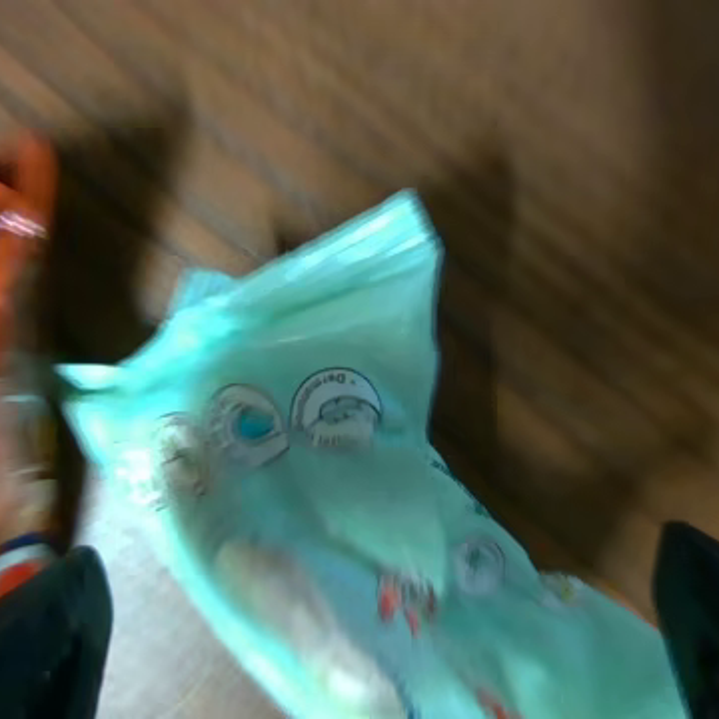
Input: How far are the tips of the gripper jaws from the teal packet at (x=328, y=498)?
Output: Approximately 2.3 cm
